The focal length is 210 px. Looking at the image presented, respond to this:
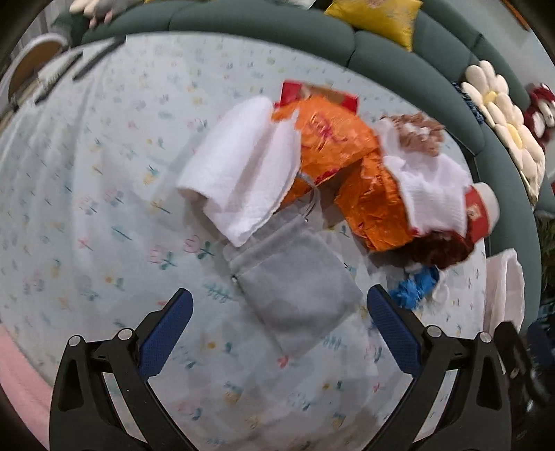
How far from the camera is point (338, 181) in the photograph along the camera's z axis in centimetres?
19.2

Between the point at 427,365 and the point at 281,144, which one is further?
the point at 281,144

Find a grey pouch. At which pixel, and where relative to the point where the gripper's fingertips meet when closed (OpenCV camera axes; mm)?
(295, 281), offset (12, 5, 18)

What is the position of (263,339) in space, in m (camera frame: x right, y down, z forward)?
(-0.011, 0.083, 0.140)

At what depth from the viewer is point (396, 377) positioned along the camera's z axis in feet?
0.48

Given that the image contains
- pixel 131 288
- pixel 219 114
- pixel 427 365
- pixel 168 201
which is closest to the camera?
pixel 427 365

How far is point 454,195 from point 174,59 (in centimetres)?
39.9

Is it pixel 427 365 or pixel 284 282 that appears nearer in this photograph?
pixel 427 365

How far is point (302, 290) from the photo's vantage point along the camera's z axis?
148 millimetres

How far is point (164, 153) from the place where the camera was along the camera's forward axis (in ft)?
0.57

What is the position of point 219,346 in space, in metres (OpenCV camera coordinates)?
(-0.043, 0.087, 0.132)

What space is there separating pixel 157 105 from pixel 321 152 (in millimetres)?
197

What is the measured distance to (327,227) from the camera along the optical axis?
18.2 cm

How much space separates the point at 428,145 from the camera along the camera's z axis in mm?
157

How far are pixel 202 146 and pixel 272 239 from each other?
8.3 cm

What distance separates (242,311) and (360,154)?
15.3 centimetres

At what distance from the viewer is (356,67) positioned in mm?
538

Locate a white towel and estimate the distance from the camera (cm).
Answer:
[243, 170], 13.3 cm

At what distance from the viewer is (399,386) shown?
0.465ft

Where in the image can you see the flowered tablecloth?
(87, 194)
